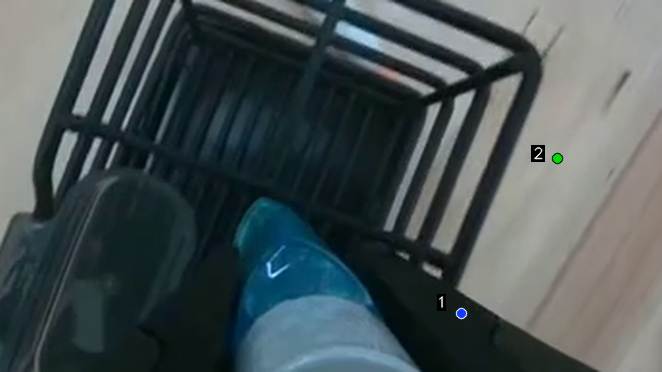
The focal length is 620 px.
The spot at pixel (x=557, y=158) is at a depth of 21.4 cm.
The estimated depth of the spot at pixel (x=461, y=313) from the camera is 8.1 cm.
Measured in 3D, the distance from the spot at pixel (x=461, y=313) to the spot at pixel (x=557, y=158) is 14.7 cm.
